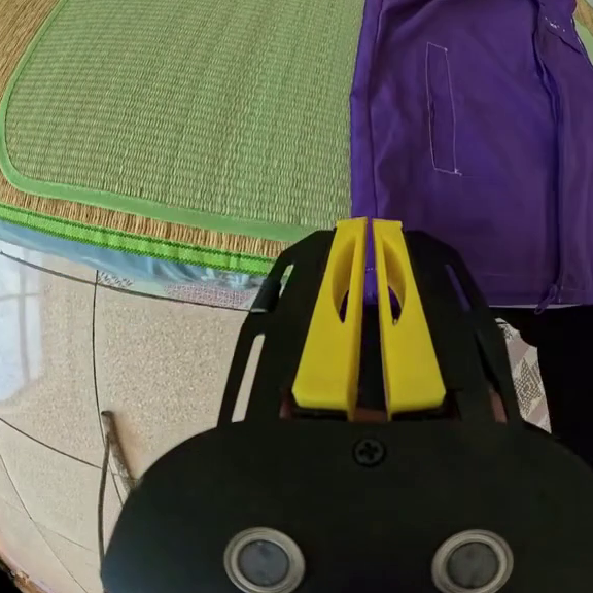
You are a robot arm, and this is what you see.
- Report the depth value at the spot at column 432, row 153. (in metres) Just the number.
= 0.233
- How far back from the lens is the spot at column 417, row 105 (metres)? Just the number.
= 0.228
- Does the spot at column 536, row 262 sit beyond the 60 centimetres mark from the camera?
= no
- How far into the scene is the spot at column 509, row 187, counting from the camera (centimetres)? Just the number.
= 23.1
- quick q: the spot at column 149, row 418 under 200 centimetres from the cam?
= yes
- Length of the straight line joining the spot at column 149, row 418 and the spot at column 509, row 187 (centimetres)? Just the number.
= 104.1
